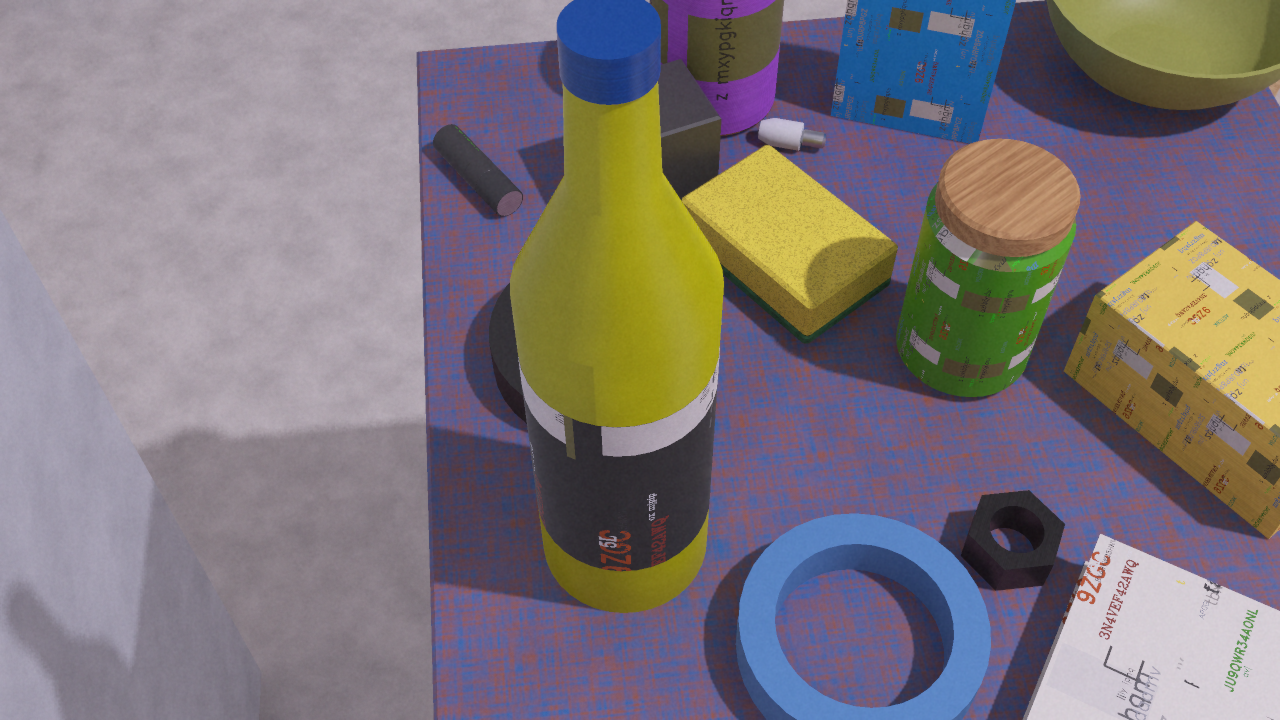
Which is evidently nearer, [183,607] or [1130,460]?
[1130,460]

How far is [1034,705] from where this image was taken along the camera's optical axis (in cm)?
55.3

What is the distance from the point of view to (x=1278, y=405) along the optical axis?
597 millimetres

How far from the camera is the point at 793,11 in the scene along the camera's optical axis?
220.0cm

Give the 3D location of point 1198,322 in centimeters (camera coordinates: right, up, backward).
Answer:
(25.7, 1.7, -62.5)

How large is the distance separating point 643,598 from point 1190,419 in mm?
266

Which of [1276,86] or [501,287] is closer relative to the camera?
[501,287]

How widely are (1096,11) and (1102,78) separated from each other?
0.089 metres

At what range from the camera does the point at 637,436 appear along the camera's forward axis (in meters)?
0.493

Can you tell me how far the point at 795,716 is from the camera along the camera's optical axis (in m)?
0.554

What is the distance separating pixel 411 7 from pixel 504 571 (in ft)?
5.759

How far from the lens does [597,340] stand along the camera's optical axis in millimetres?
454

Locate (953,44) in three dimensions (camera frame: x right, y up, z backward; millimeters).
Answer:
(169, 170, -731)

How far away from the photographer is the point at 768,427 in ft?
2.188

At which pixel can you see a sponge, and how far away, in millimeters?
(791, 243), 696 millimeters

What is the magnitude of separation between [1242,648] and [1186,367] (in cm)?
12.6

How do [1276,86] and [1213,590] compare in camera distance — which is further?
[1276,86]

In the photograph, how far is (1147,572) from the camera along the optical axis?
0.589 m
